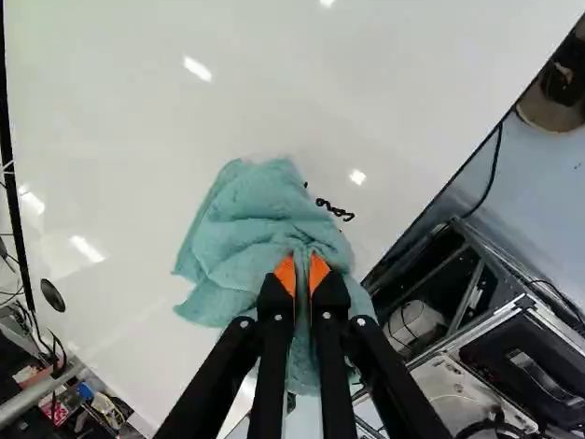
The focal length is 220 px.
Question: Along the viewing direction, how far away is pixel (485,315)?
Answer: Around 38.6 cm.

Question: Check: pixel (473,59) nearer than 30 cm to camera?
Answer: yes

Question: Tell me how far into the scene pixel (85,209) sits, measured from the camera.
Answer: It's 35.7 cm away.

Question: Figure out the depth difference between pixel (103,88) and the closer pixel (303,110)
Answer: The gap is 7.5 cm.

